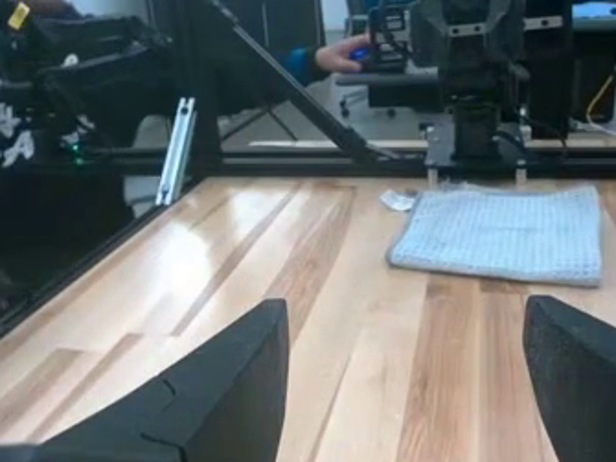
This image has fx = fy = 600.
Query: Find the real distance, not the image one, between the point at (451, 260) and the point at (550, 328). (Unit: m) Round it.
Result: My estimate is 0.43 m.
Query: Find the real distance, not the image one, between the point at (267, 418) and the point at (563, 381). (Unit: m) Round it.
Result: My estimate is 0.04 m.
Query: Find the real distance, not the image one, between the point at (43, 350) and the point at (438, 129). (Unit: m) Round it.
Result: My estimate is 0.60 m.
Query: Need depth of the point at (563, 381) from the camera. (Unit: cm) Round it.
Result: The depth is 9 cm.
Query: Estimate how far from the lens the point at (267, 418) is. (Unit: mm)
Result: 89 mm or so.
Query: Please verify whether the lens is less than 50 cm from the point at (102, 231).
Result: no
